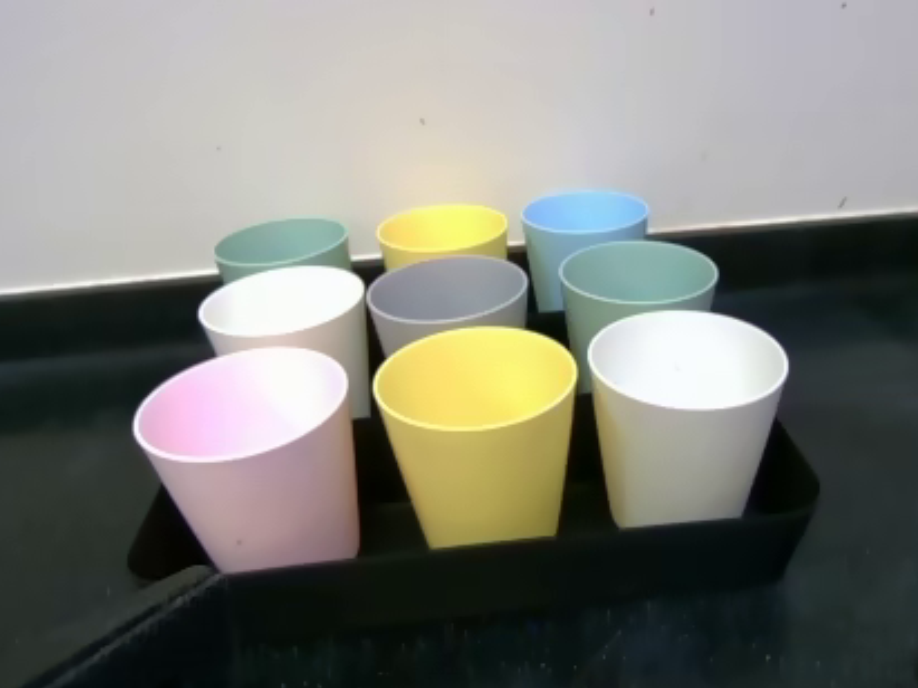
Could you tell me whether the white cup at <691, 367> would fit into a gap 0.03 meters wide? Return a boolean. false
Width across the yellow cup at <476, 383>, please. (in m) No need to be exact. about 0.06 meters
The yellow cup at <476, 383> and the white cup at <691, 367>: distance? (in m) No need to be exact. about 0.09 meters
